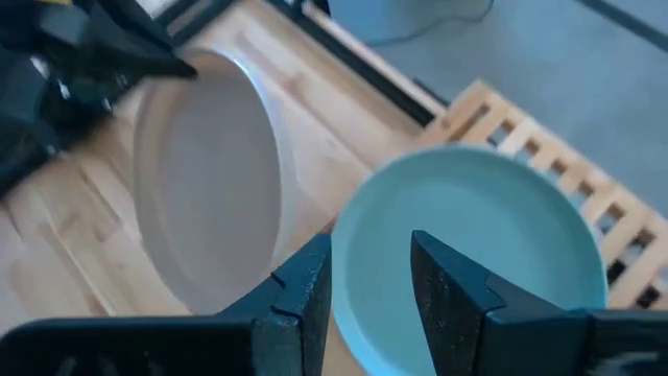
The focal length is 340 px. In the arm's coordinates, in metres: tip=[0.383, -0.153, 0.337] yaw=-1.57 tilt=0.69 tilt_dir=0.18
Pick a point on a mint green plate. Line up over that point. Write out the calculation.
Mint green plate: pixel (457, 192)
Going straight down, the gripper lands at: (383, 277)
Offset right in the picture ≈ 0.060 m
Offset up in the picture ≈ 0.063 m
Picture right, in the arm's axes = (cos(yaw), sin(yaw)) = (cos(-1.57), sin(-1.57)) = (0.001, -1.000)
Picture up, in the arm's axes = (-sin(yaw), cos(yaw)) = (1.000, 0.001)
Move = offset right × picture right + offset up × picture up = 0.060 × (0.001, -1.000) + 0.063 × (1.000, 0.001) = (0.063, -0.060) m
Goal = tip + move = (0.383, -0.153) + (0.063, -0.060) = (0.446, -0.213) m
Length of the move = √(0.063² + (-0.060)²) = 0.087 m
Lined up to begin with (within 0.02 m)? 0.087 ≥ 0.02, so no
